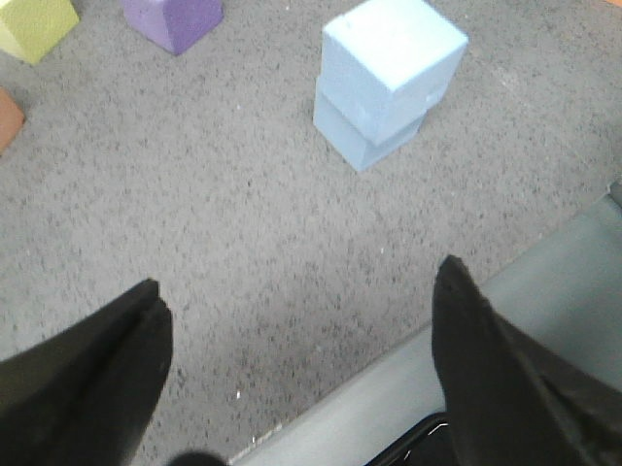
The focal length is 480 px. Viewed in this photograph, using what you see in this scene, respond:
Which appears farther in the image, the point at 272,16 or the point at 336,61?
the point at 272,16

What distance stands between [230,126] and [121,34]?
138 mm

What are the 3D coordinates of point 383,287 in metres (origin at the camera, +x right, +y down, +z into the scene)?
(0.050, 0.053, 0.333)

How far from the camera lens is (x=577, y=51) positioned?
1.412ft

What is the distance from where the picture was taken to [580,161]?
15.03 inches

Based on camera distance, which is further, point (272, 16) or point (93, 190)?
point (272, 16)

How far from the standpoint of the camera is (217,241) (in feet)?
1.124

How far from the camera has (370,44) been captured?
0.888 ft

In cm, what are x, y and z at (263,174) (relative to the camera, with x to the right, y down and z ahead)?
(-3.7, -2.9, 36.7)

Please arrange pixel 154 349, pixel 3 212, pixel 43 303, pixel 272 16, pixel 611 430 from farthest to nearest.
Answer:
1. pixel 272 16
2. pixel 3 212
3. pixel 43 303
4. pixel 154 349
5. pixel 611 430

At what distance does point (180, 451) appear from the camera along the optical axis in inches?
11.27

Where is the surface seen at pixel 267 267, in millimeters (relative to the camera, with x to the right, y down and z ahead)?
(-31, 40, 336)

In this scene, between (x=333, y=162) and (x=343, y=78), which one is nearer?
(x=343, y=78)

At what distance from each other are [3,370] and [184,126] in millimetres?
329

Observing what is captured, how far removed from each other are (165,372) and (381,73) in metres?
0.205

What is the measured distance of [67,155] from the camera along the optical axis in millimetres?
368

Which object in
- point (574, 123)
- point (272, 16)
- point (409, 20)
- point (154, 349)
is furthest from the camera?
point (272, 16)

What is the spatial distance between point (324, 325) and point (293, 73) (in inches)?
8.52

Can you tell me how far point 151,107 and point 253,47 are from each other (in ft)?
0.340

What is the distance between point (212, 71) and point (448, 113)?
202 mm

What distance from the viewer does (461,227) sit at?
0.354 m

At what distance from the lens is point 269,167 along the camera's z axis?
14.54 inches

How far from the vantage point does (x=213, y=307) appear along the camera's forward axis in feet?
1.060
